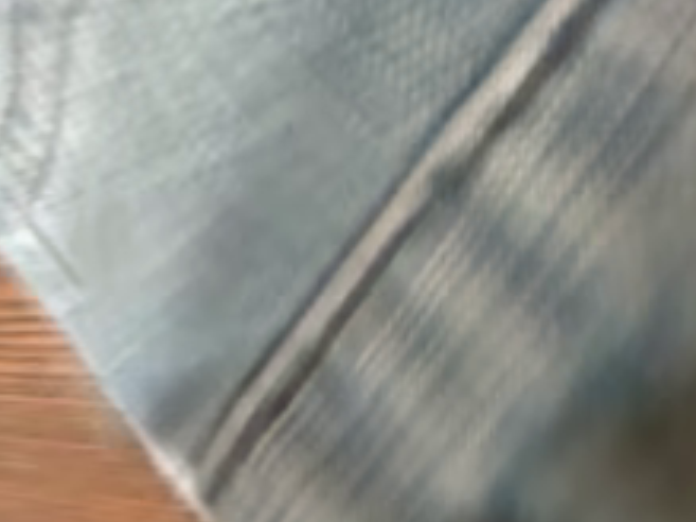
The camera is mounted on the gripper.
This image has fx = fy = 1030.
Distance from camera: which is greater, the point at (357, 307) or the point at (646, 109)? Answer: the point at (357, 307)
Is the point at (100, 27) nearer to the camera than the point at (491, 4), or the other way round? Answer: the point at (491, 4)
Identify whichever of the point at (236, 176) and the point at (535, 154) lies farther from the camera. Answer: the point at (236, 176)
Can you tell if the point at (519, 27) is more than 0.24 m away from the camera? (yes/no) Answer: no
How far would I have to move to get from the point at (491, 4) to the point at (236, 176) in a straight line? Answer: approximately 0.053 m
